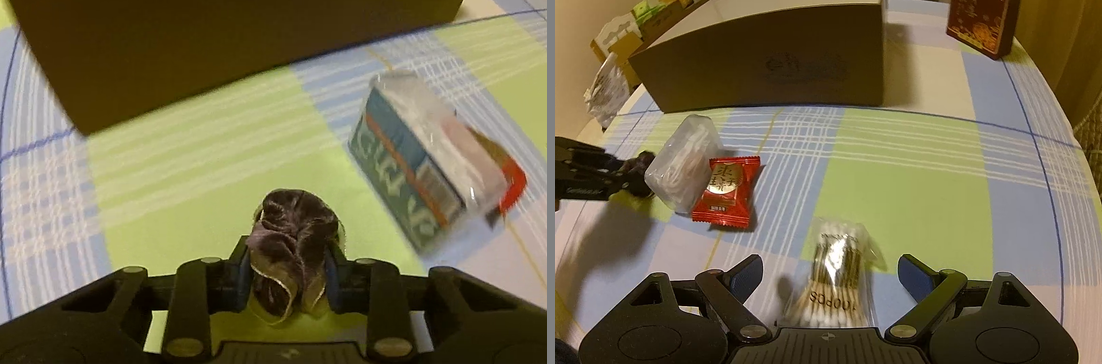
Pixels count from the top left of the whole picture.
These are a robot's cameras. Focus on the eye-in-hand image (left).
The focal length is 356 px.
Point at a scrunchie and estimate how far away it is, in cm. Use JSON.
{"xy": [294, 238], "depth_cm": 14.1}
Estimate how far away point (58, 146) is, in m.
0.20
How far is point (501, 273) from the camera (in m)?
0.17
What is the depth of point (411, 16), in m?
0.27
